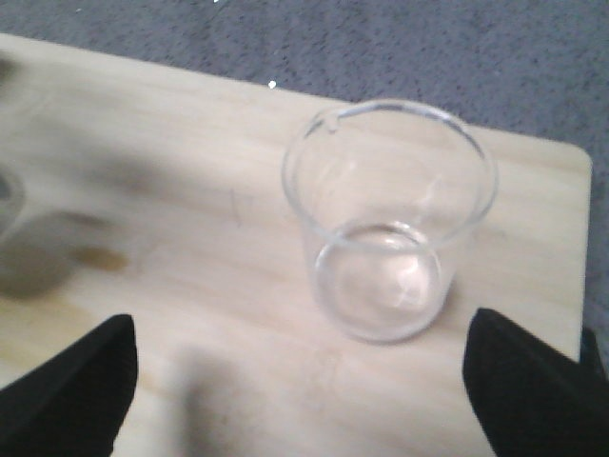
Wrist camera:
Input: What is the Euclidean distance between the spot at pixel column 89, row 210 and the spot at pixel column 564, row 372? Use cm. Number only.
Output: 16.8
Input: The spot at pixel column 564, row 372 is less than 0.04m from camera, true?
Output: No
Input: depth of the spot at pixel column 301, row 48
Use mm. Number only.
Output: 273
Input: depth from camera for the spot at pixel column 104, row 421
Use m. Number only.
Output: 0.094
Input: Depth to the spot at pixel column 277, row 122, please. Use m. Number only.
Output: 0.208
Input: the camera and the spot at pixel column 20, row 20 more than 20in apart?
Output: No
